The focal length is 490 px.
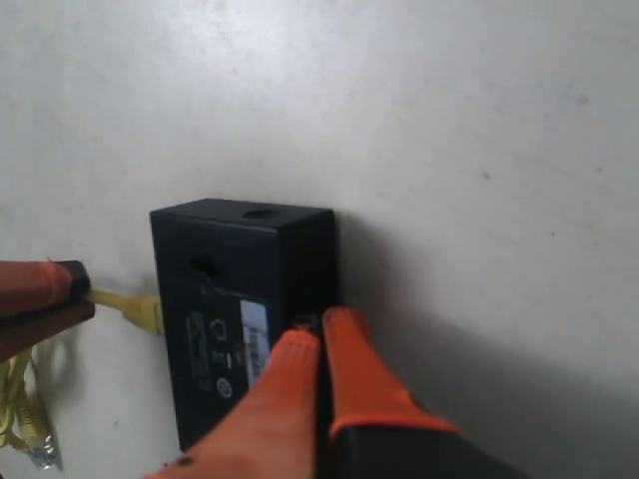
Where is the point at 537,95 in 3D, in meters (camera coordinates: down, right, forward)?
(-0.024, 0.043, 0.097)

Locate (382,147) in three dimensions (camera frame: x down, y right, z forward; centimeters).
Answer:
(-1.7, 1.6, 12.0)

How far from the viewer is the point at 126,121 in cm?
18.4

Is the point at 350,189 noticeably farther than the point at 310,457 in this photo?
Yes

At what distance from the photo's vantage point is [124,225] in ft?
0.65

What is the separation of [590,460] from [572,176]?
5.9 centimetres

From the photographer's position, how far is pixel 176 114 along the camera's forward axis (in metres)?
0.17

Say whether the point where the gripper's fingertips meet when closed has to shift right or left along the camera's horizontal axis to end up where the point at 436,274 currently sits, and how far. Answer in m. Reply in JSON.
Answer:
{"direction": "right", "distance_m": 0.027}

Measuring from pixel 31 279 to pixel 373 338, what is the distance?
114 mm

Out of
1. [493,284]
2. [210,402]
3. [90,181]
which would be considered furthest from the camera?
[90,181]

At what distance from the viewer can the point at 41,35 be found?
0.21 meters

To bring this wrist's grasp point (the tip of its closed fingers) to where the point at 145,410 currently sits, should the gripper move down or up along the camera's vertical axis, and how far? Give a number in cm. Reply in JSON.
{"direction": "down", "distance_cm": 4.9}

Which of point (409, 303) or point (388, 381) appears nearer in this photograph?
point (388, 381)

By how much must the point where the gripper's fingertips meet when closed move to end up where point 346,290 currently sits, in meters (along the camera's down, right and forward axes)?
(-0.014, 0.006, 0.014)

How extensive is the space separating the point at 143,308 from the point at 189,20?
0.09 m

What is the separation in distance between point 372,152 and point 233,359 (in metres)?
0.06

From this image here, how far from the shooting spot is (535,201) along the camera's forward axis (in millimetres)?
101

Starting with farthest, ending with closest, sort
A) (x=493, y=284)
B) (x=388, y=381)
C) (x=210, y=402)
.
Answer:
1. (x=210, y=402)
2. (x=493, y=284)
3. (x=388, y=381)

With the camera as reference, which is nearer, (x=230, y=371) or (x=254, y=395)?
(x=254, y=395)

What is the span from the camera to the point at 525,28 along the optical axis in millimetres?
96

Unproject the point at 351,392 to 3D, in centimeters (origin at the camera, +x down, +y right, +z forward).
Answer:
(2.9, 0.6, 8.2)

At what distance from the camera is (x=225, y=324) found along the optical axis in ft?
0.40

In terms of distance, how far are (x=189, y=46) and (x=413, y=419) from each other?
0.13 metres

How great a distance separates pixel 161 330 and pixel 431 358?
3.30 inches

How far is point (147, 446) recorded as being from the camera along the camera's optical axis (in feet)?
0.71

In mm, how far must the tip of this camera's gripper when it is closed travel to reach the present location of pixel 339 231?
33

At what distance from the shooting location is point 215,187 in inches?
6.31
